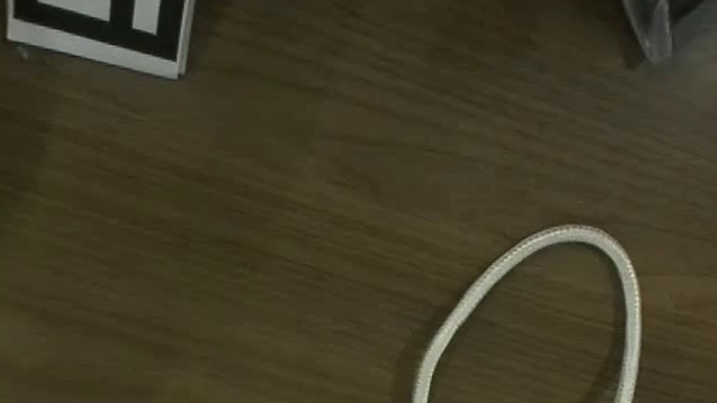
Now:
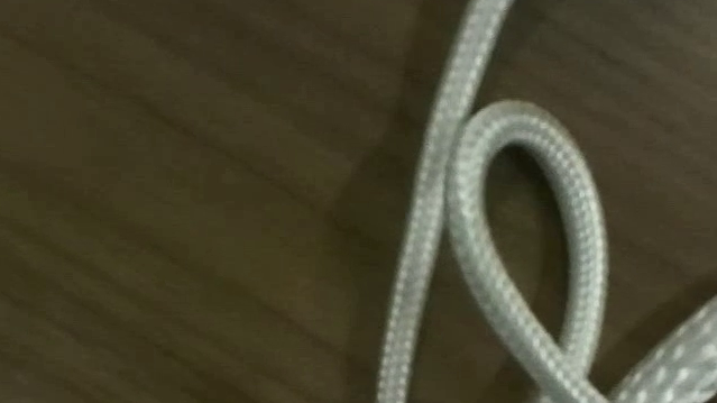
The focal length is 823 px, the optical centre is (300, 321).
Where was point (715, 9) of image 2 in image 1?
[512, 349]
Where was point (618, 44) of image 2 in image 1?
[477, 369]
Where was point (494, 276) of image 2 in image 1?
out of view
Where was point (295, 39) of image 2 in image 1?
[347, 394]
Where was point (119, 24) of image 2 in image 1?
[276, 402]
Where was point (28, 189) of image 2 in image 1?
out of view
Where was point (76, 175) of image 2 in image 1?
out of view
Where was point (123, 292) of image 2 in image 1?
out of view
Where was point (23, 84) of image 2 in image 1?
out of view
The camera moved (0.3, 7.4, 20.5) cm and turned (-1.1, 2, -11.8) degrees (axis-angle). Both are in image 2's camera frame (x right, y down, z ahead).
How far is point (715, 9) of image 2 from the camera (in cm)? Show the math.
Match in image 1: (512, 349)
Lens distortion: small
Without the rotation = (512, 349) rotated by (1.1, -2, 11.8) degrees = (473, 373)
Parallax in y = 373 − 9 = 364 px
Pixels from centre = 373 − 321 = 52 px
Depth = (focal length × move down − pixels from centre × move ahead) / parallax = (823 × 7.4 − 52 × 20.5) / 364 = (6090.2 − 1066) / 364 = 5024.2 / 364 = 13.8 cm
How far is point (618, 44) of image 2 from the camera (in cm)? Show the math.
Match in image 1: (477, 369)
Lens distortion: small
Without the rotation = (477, 369) rotated by (1.1, -2, 11.8) degrees = (435, 385)
Parallax in y = 385 − 44 = 341 px
Pixels from centre = 385 − 321 = 64 px
Depth = (focal length × move down − pixels from centre × move ahead) / parallax = (823 × 7.4 − 64 × 20.5) / 341 = (6090.2 − 1312) / 341 = 4778.2 / 341 = 14.0 cm
